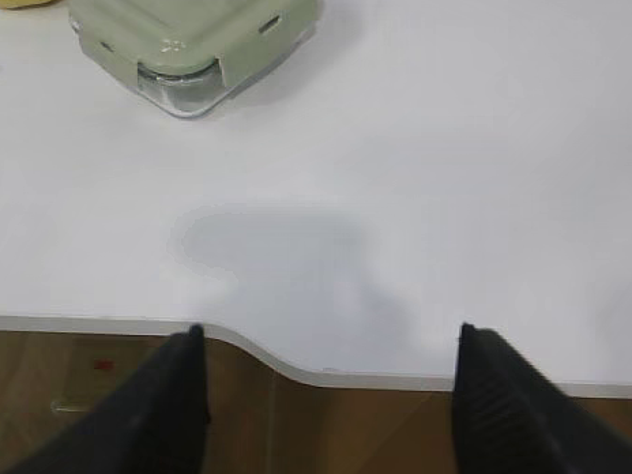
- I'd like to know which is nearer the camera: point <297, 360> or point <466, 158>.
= point <297, 360>
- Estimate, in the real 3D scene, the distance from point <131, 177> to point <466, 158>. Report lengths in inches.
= 7.7
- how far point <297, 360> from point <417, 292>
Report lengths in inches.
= 2.9
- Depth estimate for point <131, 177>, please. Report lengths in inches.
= 15.0
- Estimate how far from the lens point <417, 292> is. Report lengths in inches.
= 13.7
